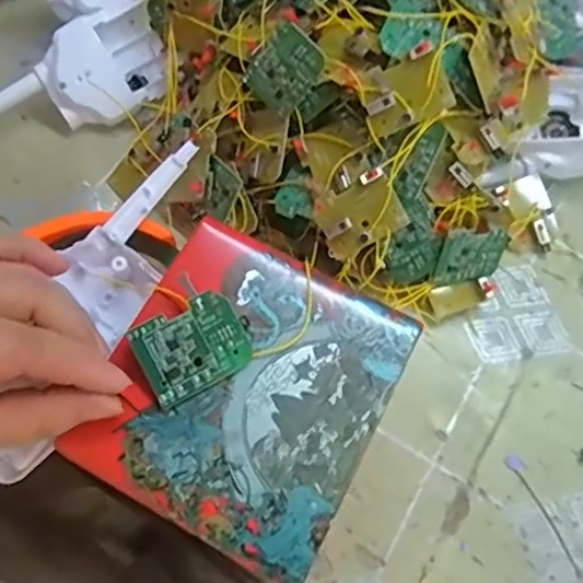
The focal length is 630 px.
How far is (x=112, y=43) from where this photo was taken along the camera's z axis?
39.1cm

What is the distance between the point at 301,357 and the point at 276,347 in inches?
0.43

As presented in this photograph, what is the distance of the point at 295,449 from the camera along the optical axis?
0.798 ft

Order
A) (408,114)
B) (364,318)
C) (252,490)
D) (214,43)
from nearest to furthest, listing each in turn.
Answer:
(252,490) < (364,318) < (408,114) < (214,43)

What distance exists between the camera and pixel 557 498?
1.112 ft

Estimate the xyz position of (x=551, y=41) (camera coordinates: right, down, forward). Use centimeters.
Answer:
(15.1, -14.7, 37.9)

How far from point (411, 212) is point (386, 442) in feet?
0.405

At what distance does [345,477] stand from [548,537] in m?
0.151

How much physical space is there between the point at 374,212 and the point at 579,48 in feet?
0.571

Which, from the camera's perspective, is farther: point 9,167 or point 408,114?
point 9,167

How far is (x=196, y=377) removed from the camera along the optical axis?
246mm

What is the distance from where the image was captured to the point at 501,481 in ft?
1.113

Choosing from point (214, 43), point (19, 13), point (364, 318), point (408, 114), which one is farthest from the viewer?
point (19, 13)

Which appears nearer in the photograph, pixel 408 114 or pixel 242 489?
pixel 242 489

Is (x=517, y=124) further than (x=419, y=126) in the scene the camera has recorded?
Yes

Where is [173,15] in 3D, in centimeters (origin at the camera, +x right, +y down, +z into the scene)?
(-6.8, -15.9, 35.7)

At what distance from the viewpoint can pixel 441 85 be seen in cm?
32.2

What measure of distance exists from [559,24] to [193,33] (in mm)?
215

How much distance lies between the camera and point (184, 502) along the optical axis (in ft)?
0.763

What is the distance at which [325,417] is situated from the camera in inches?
9.81

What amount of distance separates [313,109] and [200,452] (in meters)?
0.201

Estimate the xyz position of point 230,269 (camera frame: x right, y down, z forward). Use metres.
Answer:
(-0.027, -0.009, 0.269)

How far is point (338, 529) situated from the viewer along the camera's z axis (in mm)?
321
